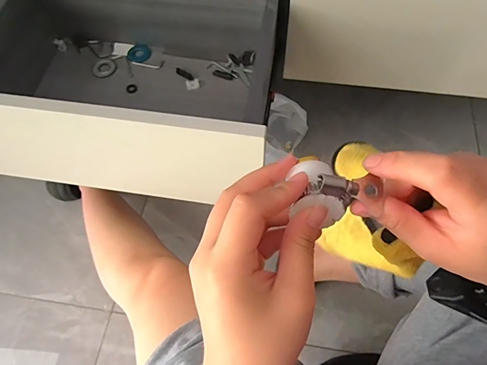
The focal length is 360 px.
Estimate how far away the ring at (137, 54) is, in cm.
71.4
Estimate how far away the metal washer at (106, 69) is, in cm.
69.2
